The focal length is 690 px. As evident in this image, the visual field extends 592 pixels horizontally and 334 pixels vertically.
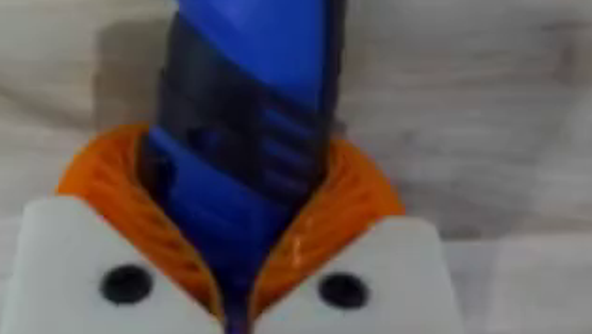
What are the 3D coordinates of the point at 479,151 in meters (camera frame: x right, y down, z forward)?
(0.055, -0.005, 0.216)

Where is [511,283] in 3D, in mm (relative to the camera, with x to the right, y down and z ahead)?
(73, 40, 251)

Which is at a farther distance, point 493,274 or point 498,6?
point 493,274

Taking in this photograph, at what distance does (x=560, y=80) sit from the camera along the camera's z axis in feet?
0.67

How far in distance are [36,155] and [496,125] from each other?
0.445 feet

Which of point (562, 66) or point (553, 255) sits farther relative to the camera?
point (553, 255)

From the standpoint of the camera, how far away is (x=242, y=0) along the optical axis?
15.4cm

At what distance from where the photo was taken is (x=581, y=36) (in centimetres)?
19.6

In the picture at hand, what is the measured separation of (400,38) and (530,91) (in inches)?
1.71

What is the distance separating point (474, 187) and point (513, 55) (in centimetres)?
4.6

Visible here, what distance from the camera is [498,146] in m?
0.21

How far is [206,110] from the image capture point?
0.16m

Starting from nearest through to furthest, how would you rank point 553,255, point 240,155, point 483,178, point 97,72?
point 240,155 < point 97,72 < point 483,178 < point 553,255

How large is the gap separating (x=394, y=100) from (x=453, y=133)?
0.02 meters

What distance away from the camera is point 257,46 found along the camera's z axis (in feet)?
0.51

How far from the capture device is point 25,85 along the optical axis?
7.19 inches

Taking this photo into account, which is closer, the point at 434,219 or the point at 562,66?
the point at 562,66

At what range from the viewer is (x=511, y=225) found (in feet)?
0.77

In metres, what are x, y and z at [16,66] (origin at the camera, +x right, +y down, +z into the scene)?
(-0.076, -0.027, 0.179)

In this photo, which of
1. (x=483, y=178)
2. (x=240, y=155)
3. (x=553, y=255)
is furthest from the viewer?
(x=553, y=255)

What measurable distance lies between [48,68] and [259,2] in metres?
0.07

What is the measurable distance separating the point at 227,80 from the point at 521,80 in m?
0.09

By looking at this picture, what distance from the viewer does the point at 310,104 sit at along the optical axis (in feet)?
0.54
